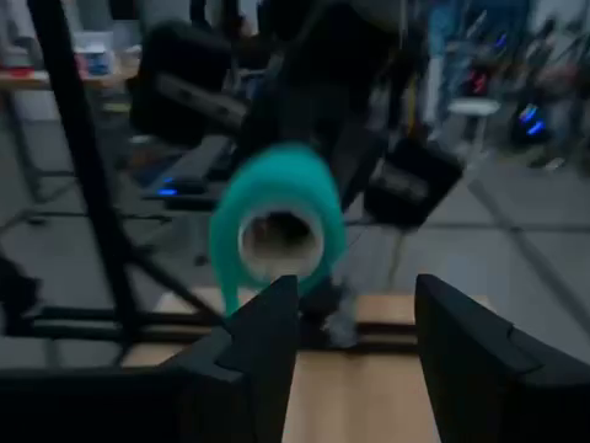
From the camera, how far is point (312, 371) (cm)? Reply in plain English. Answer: In camera coordinates, point (312, 371) has a depth of 73.5 cm.
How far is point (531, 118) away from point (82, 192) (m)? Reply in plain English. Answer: The straight-line distance between point (531, 118) and point (82, 192) is 4.543 m.
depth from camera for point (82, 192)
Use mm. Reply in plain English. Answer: Point (82, 192) appears at a camera distance of 653 mm.
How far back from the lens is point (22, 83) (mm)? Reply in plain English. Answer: Point (22, 83) appears at a camera distance of 2480 mm.
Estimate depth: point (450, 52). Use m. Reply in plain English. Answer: Point (450, 52) sits 4.377 m from the camera.
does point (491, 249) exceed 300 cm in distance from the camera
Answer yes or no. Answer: No.
